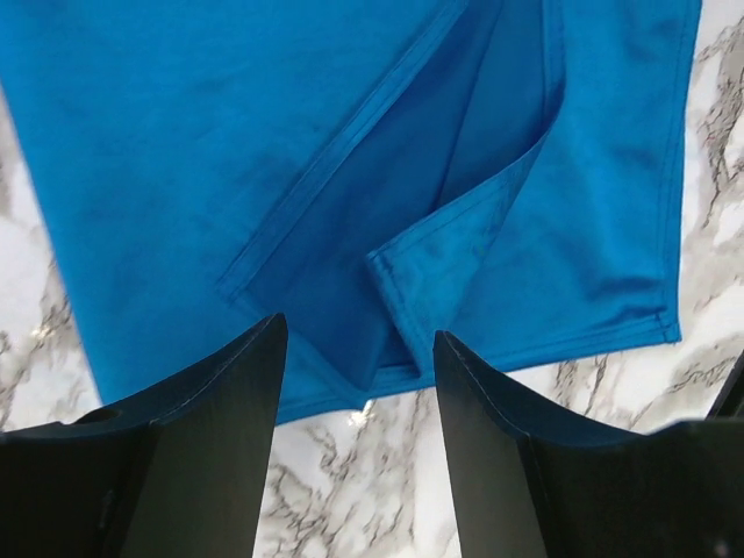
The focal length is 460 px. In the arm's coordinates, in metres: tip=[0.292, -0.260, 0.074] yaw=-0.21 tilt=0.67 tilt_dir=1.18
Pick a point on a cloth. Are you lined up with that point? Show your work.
Cloth: at (386, 173)
Spot straight below the gripper: (344, 304)
Gap right in the picture ≈ 0.019 m
Gap up in the picture ≈ 0.054 m
Picture right, in the arm's axes = (cos(yaw), sin(yaw)) = (cos(-0.21), sin(-0.21)) = (0.978, -0.208)
Picture up, in the arm's axes = (-sin(yaw), cos(yaw)) = (0.208, 0.978)
Move = gap right · picture right + gap up · picture up = 0.019 · (0.978, -0.208) + 0.054 · (0.208, 0.978) = (0.030, 0.049) m
Target = tip + move = (0.292, -0.260) + (0.030, 0.049) = (0.322, -0.211) m
Length of the move = √(0.030² + 0.049²) = 0.057 m
Lined up (within 0.02 m)? 0.057 ≥ 0.02, so no
